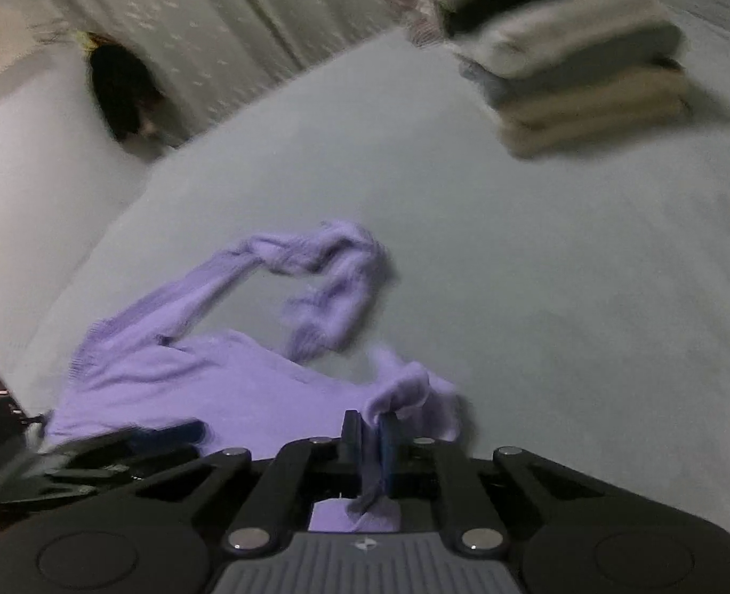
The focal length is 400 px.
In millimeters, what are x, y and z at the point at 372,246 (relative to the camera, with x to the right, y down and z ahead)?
(6, -35, 278)

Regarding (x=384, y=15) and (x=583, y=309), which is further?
(x=384, y=15)

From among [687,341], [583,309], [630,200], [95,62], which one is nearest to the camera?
[687,341]

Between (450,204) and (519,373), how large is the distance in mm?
172

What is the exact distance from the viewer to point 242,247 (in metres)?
0.414

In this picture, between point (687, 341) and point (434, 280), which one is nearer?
point (687, 341)

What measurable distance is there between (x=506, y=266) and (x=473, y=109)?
27.8 cm

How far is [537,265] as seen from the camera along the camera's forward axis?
0.739ft

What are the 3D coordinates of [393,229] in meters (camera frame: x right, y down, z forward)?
(0.024, -0.056, 0.330)

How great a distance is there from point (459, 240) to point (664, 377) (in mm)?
170

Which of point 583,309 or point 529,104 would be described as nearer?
point 583,309

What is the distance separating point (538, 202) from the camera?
264 millimetres

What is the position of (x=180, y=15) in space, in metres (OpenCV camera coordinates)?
(-1.198, -1.884, 1.933)

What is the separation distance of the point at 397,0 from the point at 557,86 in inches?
29.56

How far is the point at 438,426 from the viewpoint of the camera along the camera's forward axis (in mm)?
169

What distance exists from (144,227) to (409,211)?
2.737 ft

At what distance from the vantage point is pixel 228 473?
74 millimetres

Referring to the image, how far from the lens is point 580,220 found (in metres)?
0.232

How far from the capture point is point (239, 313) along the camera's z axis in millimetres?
357

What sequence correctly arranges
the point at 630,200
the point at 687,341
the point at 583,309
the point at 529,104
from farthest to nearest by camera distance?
the point at 529,104, the point at 630,200, the point at 583,309, the point at 687,341

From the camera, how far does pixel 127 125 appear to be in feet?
7.375

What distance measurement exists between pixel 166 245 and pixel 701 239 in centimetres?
75.4

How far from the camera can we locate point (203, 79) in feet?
7.481
